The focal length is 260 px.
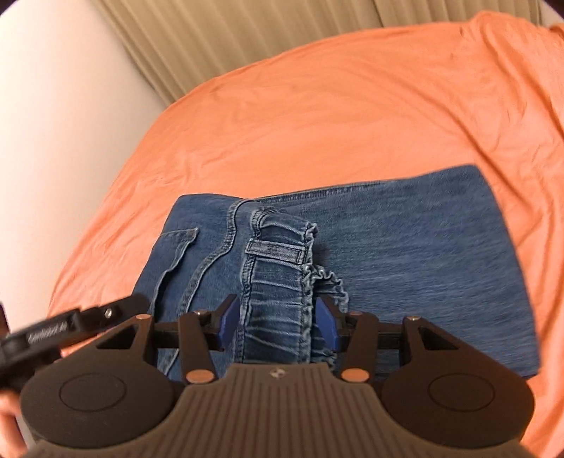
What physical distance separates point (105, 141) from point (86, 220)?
1.523 feet

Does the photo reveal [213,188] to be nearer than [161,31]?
Yes

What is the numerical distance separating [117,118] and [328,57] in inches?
51.20

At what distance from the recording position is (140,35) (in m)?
1.13

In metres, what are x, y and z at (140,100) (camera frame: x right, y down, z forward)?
(-0.947, -0.908, 1.366)

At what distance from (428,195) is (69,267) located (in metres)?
0.71

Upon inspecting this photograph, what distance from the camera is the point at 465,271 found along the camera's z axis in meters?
0.18

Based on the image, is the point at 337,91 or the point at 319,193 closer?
the point at 319,193

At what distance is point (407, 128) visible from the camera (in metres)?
0.31

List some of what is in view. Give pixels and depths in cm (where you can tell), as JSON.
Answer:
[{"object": "white wall", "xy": [53, 123]}, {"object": "orange bedspread", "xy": [317, 116], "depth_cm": 40.6}, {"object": "gathered waistband", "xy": [279, 278]}]

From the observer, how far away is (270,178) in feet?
1.17

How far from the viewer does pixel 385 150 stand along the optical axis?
0.983ft

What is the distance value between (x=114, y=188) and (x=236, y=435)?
74.5 centimetres

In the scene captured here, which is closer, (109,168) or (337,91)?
(337,91)

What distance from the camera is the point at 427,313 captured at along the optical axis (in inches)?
6.59

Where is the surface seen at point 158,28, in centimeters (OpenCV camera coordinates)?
(-78.6, -130.5, 110.1)

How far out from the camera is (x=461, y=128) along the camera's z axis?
26.7cm

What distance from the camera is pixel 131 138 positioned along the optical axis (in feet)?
4.29
